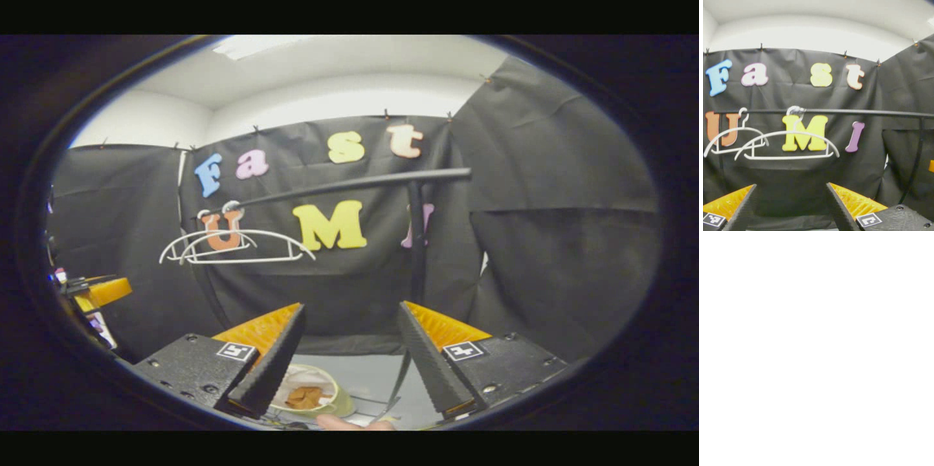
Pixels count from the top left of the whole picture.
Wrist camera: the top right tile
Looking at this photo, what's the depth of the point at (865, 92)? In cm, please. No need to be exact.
102
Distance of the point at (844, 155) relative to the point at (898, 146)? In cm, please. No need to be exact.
41
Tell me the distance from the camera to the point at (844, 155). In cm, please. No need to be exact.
91
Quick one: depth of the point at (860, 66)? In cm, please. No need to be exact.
106
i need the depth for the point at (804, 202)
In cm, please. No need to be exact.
79
